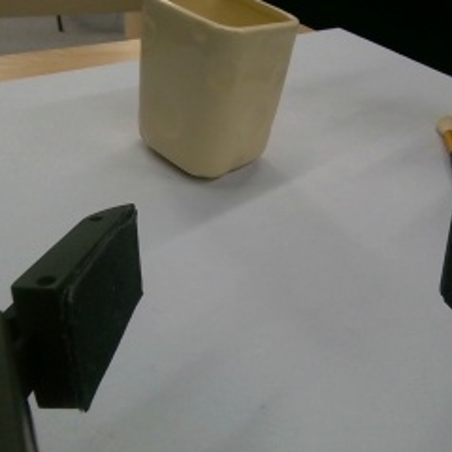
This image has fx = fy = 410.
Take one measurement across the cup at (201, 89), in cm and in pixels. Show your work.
Actual span ≈ 9.9 cm
Opposite edges: (140, 89), (281, 89)
Span in pixels = 281 − 140 = 141 px
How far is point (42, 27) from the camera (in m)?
2.252
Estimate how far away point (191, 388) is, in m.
0.186
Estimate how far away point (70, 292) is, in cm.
6.6
